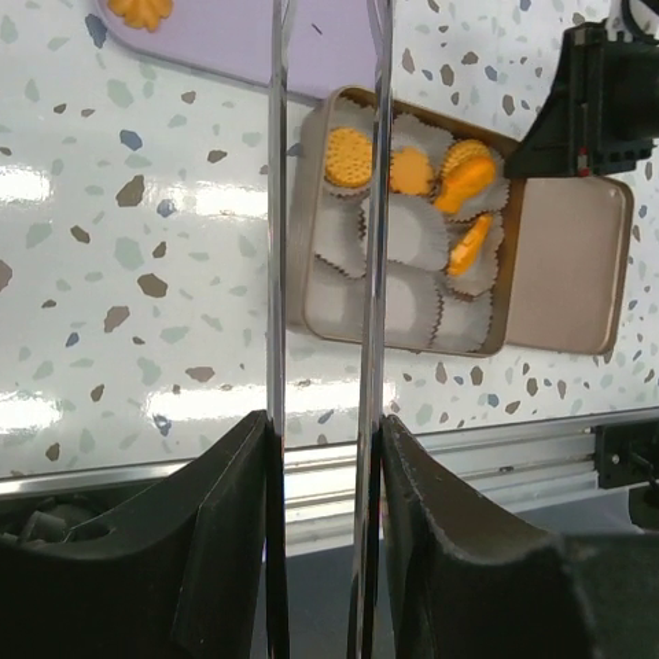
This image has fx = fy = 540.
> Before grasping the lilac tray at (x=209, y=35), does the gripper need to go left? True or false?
True.
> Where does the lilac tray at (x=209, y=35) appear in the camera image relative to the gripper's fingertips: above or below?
Above.
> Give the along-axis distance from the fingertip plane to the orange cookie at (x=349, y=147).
31.3 cm.
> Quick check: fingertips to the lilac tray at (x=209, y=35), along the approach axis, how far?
34.1 cm.
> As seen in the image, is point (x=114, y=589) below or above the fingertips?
Below.
